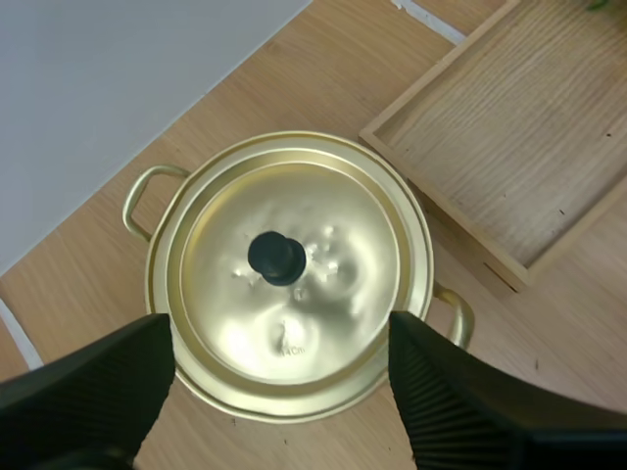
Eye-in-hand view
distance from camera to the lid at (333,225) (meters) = 0.22
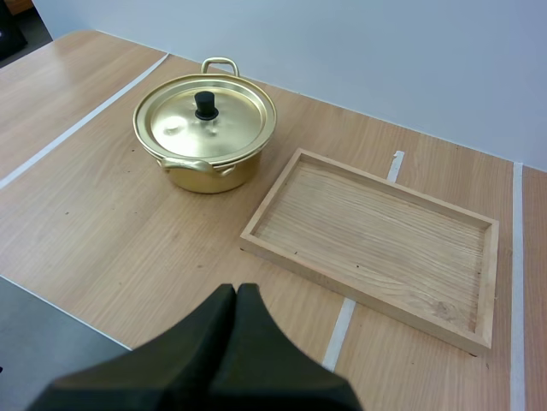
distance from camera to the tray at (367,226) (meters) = 0.39
